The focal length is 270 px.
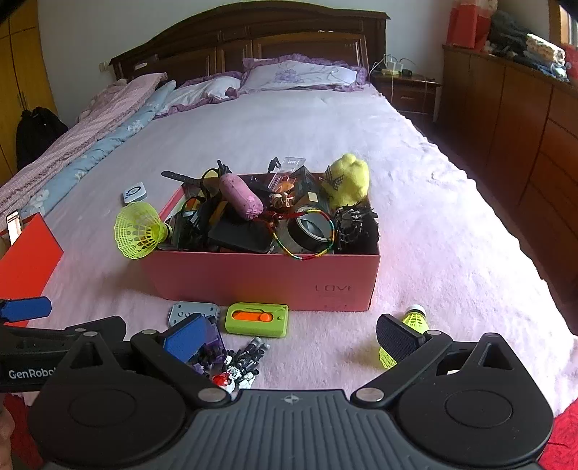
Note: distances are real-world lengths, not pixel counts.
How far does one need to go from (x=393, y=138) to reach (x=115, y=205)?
77.8 cm

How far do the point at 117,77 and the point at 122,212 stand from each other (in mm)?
2271

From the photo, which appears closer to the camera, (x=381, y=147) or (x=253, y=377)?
(x=253, y=377)

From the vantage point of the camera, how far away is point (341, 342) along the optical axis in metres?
0.283

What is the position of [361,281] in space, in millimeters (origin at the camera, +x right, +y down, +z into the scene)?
(73, 30, 272)

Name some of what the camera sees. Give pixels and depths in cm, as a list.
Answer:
- white bedspread (414,225): 41.0 cm

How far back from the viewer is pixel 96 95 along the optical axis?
141.5cm

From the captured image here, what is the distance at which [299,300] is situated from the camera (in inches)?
12.00

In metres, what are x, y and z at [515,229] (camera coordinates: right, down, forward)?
(1.114, -0.119, 0.989)

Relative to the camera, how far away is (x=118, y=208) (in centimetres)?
55.0

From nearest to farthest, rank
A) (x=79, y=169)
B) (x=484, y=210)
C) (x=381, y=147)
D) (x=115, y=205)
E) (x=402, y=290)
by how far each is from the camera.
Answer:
(x=402, y=290)
(x=484, y=210)
(x=115, y=205)
(x=381, y=147)
(x=79, y=169)

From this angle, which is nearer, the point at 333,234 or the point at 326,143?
the point at 333,234

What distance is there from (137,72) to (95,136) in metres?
1.078

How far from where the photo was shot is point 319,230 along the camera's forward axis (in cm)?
25.7

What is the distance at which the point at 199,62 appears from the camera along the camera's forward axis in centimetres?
145.4

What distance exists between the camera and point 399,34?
1318 mm

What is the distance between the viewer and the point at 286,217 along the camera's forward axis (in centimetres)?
26.7

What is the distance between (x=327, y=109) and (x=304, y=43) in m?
0.903
